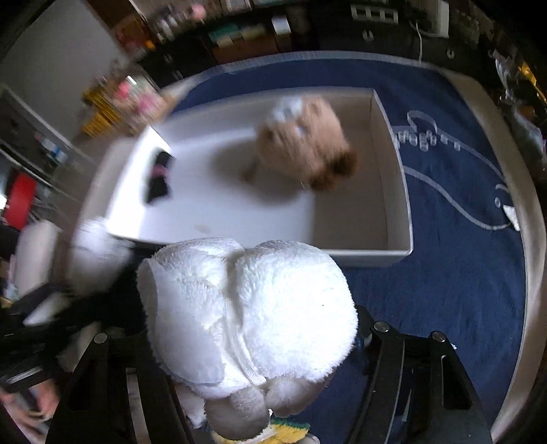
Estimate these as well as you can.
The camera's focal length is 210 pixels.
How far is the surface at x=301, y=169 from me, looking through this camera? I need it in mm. 161 millimeters.
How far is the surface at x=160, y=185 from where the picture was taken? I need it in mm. 246 millimeters.
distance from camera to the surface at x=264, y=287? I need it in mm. 71 millimeters.
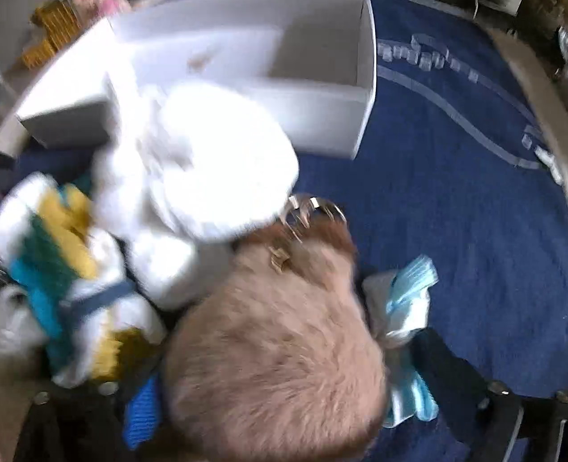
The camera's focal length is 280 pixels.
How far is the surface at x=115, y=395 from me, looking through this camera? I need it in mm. 62 millimeters.
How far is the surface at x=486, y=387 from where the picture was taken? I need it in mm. 57 millimeters.
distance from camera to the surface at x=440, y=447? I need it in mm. 92 millimeters.
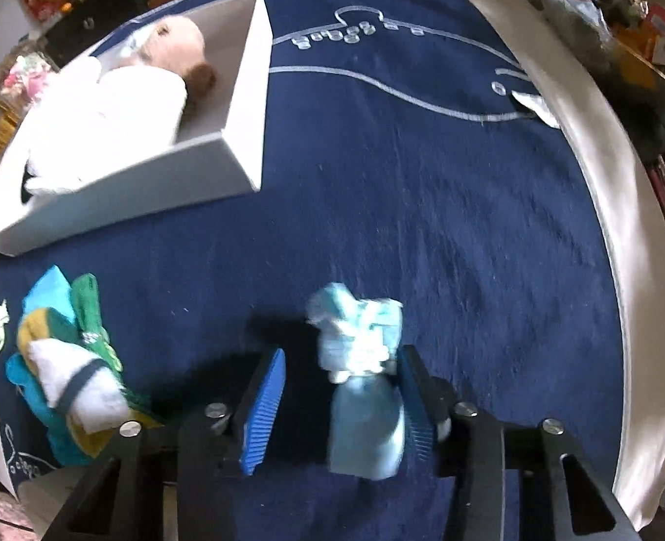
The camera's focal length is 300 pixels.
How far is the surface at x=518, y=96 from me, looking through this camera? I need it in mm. 157 millimeters.
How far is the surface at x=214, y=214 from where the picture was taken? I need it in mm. 153 millimeters.
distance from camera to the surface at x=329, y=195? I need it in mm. 149 millimeters.
